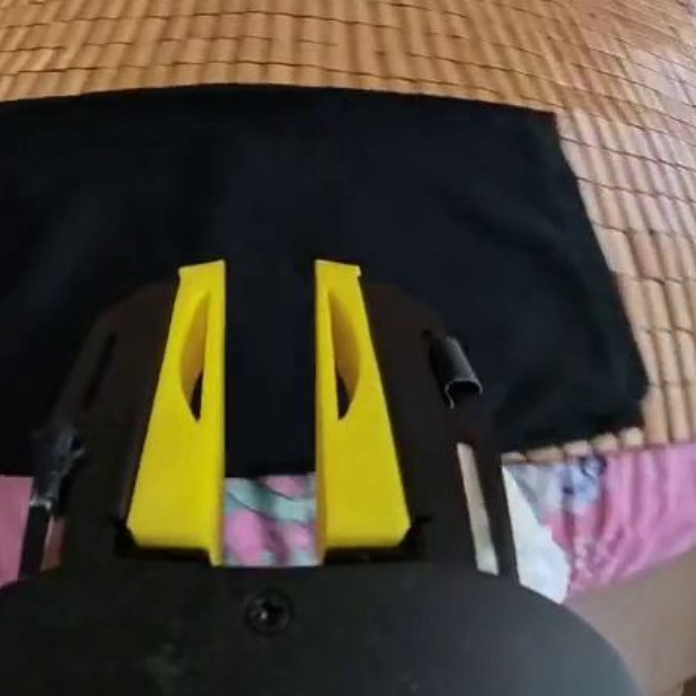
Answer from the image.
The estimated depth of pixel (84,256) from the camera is 0.226 m.
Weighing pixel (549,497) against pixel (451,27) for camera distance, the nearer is pixel (549,497).
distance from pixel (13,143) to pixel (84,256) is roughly 0.122 m
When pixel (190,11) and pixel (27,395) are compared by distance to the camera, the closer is pixel (27,395).
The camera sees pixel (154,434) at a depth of 0.071 m.
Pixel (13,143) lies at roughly 0.231 m from the camera.
